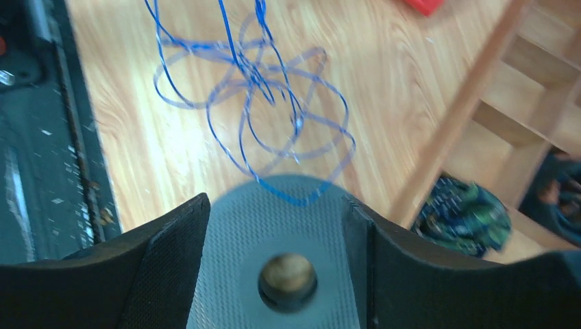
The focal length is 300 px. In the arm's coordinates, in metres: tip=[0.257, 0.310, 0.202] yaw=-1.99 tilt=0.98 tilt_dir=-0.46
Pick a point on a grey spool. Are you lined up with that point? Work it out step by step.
Grey spool: pixel (261, 227)
Spot straight below the gripper: (274, 199)
Gap right in the picture ≈ -0.012 m
Gap up in the picture ≈ -0.026 m
Picture right, in the arm's axes = (cos(yaw), sin(yaw)) = (cos(-1.99), sin(-1.99)) = (-0.407, -0.913)
Picture up, in the arm's axes = (-sin(yaw), cos(yaw)) = (0.913, -0.407)
Move = gap right · picture right + gap up · picture up = -0.012 · (-0.407, -0.913) + (-0.026) · (0.913, -0.407) = (-0.019, 0.022) m
Goal = tip + move = (0.257, 0.310) + (-0.019, 0.022) = (0.238, 0.332) m
Distance to move = √((-0.019)² + 0.022²) = 0.029 m
Lined up (within 0.02 m)? 0.029 ≥ 0.02, so no
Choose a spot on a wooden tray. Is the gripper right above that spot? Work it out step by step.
Wooden tray: pixel (517, 80)
Spot straight below the gripper: (274, 199)
Gap right in the picture ≈ 0.292 m
Gap up in the picture ≈ 0.140 m
Picture right, in the arm's axes = (cos(yaw), sin(yaw)) = (cos(-1.99), sin(-1.99)) = (-0.407, -0.913)
Picture up, in the arm's axes = (-sin(yaw), cos(yaw)) = (0.913, -0.407)
Move = gap right · picture right + gap up · picture up = 0.292 · (-0.407, -0.913) + 0.140 · (0.913, -0.407) = (0.009, -0.324) m
Goal = tip + move = (0.257, 0.310) + (0.009, -0.324) = (0.266, -0.014) m
Distance to move = √(0.009² + (-0.324)²) = 0.324 m
Lined up (within 0.02 m)? 0.324 ≥ 0.02, so no
